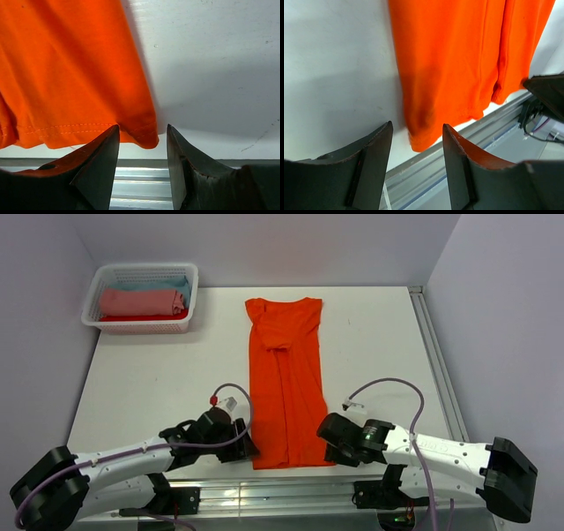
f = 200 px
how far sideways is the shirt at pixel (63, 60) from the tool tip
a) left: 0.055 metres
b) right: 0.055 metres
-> a
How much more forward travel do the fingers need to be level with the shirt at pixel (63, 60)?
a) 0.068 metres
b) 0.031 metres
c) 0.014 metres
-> b
